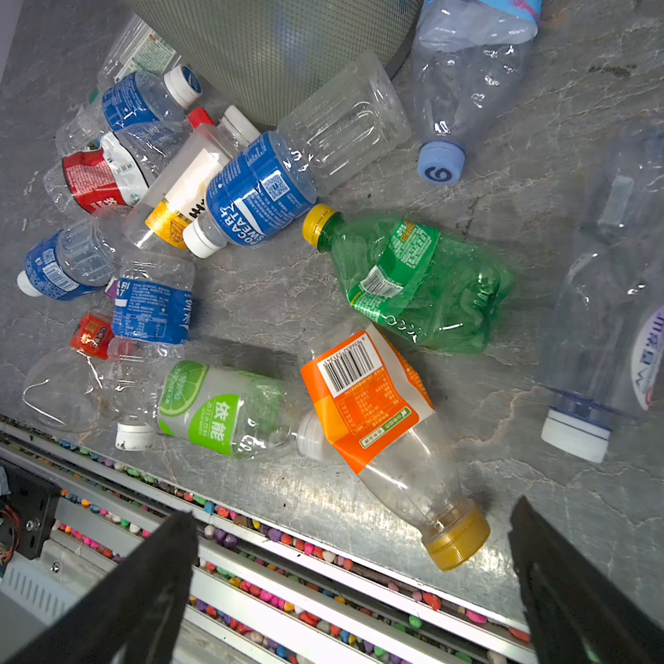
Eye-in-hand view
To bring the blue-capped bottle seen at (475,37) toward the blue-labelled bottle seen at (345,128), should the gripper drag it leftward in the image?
yes
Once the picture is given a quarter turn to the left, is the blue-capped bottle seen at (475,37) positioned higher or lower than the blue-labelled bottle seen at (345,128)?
higher
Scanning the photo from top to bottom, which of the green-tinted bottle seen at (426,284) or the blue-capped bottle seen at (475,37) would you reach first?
the blue-capped bottle
